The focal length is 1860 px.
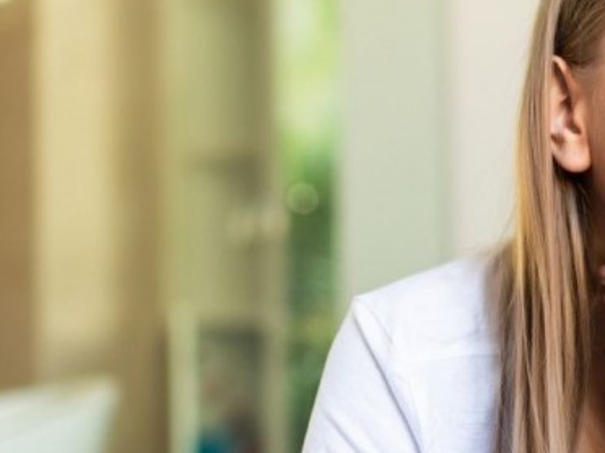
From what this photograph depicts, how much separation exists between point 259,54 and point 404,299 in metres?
1.56

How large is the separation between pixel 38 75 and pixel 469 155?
568mm

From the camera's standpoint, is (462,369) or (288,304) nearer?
(462,369)

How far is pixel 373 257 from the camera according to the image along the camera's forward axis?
8.58 ft

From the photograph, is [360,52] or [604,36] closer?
[604,36]

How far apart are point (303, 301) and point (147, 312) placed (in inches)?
8.4

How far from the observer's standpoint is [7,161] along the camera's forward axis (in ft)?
7.96

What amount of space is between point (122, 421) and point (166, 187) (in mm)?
319

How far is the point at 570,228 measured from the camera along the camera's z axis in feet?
3.52

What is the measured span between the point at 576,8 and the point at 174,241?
5.03 ft

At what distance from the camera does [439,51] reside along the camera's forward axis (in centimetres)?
262

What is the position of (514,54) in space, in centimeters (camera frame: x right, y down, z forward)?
(28, -23, 247)

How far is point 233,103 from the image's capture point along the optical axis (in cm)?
258

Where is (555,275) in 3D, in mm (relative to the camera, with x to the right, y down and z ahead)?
(140, 27, 1036)

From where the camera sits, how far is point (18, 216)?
8.00ft

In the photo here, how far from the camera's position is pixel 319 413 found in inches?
40.7

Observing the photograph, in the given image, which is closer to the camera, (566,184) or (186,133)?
(566,184)

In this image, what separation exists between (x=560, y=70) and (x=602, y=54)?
0.03 m

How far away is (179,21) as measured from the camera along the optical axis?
100 inches

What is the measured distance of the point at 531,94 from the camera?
106 cm

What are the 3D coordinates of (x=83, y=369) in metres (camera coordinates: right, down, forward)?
(-0.28, 0.19, 2.51)
